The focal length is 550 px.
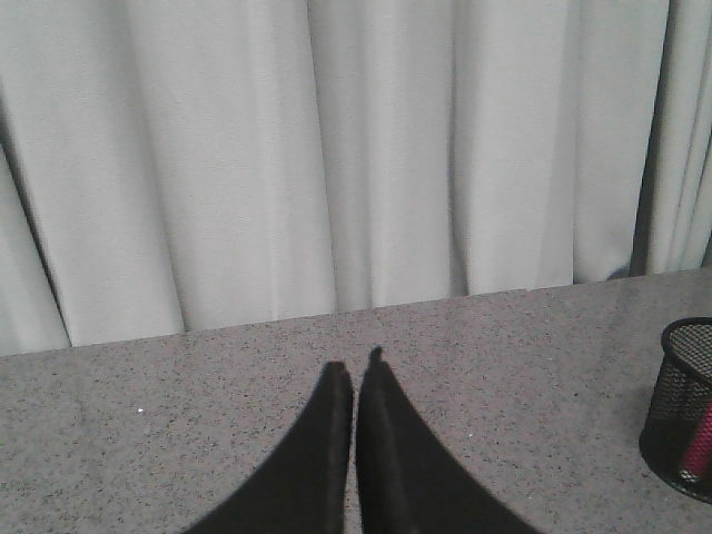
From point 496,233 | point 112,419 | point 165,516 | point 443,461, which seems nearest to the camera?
point 443,461

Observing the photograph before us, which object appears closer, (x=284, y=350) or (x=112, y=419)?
(x=112, y=419)

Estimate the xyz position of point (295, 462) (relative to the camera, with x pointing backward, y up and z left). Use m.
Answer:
(-0.075, -0.030, 0.008)

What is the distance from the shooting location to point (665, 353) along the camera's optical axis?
377 millimetres

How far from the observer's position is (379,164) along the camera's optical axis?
0.541 m

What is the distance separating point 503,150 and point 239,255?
0.954 feet

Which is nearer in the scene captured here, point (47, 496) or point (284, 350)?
point (47, 496)

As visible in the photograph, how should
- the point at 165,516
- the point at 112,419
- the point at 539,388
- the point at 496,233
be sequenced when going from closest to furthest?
1. the point at 165,516
2. the point at 112,419
3. the point at 539,388
4. the point at 496,233

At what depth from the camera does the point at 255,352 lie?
1.737 feet

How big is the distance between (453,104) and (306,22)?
0.174 metres

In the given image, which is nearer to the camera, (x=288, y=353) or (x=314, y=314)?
(x=288, y=353)

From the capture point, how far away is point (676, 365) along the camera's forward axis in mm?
364

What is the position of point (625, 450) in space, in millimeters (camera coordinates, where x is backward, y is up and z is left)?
(-417, -154, -202)

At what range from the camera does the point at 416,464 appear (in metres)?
0.075

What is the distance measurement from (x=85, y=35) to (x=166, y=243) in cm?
19.8

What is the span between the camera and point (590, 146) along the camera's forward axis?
621 millimetres

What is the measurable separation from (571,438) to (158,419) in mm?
328

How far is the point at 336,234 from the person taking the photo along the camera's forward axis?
1.911 ft

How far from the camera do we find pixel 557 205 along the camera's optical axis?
601 millimetres

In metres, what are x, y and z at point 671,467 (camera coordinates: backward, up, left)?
(-0.388, -0.156, -0.220)

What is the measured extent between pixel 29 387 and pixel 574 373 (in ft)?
1.588

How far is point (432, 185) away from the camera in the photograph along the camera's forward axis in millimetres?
571

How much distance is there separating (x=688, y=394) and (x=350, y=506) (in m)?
0.344
